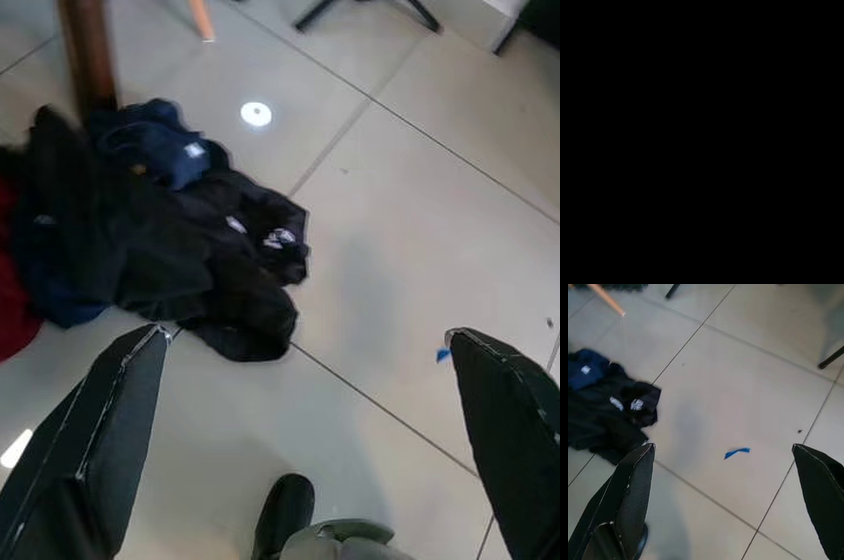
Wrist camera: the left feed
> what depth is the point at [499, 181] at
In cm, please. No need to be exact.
It's about 106 cm away.
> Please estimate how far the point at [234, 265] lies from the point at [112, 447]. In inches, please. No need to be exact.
The distance is about 28 in.
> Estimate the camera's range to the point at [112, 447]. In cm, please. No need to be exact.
Its depth is about 8 cm.
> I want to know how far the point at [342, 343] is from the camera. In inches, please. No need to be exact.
Maybe 33 in.
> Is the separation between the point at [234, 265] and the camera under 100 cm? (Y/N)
Y
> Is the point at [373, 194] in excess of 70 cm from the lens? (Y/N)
Y
